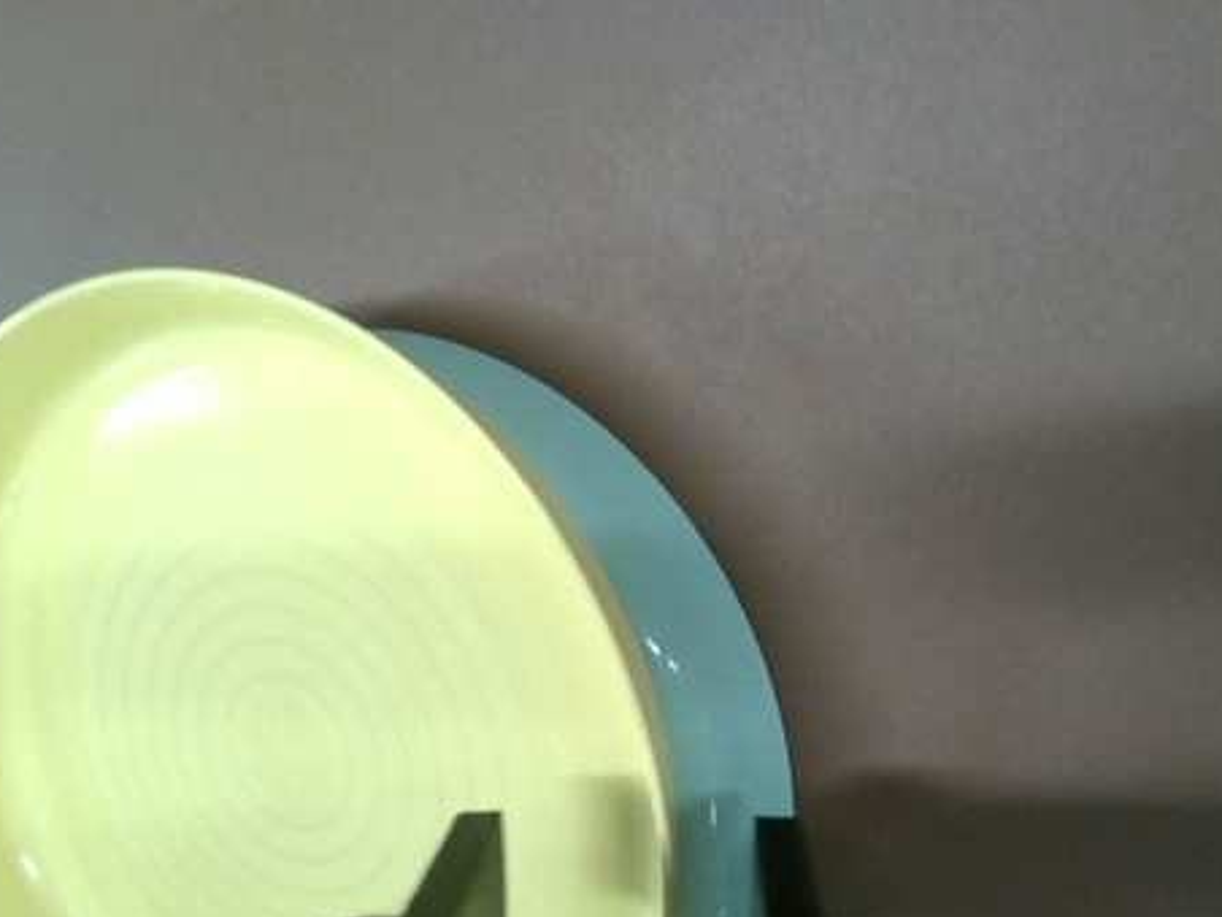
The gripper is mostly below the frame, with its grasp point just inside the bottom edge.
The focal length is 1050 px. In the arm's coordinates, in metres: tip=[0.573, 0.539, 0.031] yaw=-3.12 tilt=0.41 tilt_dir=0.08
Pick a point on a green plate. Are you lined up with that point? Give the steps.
Green plate: at (717, 661)
Going straight down, the gripper lands at: (668, 843)
Offset right in the image ≈ 0.004 m
Offset up in the image ≈ 0.028 m
Image right, in the arm's axes = (cos(yaw), sin(yaw)) = (cos(-3.12), sin(-3.12)) = (-1.000, -0.022)
Image up, in the arm's axes = (-sin(yaw), cos(yaw)) = (0.022, -1.000)
Move = offset right × image right + offset up × image up = 0.004 × (-1.000, -0.022) + 0.028 × (0.022, -1.000) = (-0.003, -0.028) m
Goal = tip + move = (0.573, 0.539) + (-0.003, -0.028) = (0.570, 0.511) m
Length of the move = √((-0.003)² + (-0.028)²) = 0.028 m
Lined up (within 0.02 m)? 0.028 ≥ 0.02, so no
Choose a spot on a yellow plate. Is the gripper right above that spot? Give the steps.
Yellow plate: at (236, 661)
Going straight down, the gripper lands at: (668, 843)
Offset right in the image ≈ -0.105 m
Offset up in the image ≈ 0.018 m
Image right, in the arm's axes = (cos(yaw), sin(yaw)) = (cos(-3.12), sin(-3.12)) = (-1.000, -0.022)
Image up, in the arm's axes = (-sin(yaw), cos(yaw)) = (0.022, -1.000)
Move = offset right × image right + offset up × image up = -0.105 × (-1.000, -0.022) + 0.018 × (0.022, -1.000) = (0.105, -0.016) m
Goal = tip + move = (0.573, 0.539) + (0.105, -0.016) = (0.678, 0.523) m
Length of the move = √(0.105² + (-0.016)²) = 0.106 m
Lined up (within 0.02 m)? 0.106 ≥ 0.02, so no
